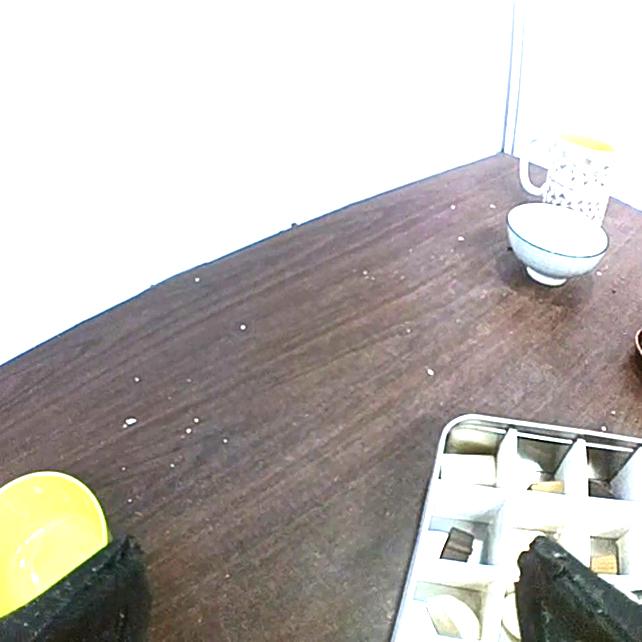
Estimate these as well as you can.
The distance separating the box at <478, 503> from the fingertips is 16.8 centimetres.
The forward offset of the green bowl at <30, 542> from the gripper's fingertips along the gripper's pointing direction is 9.6 centimetres.
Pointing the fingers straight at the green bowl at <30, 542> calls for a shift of 21.0 centimetres left and 14.5 centimetres down.
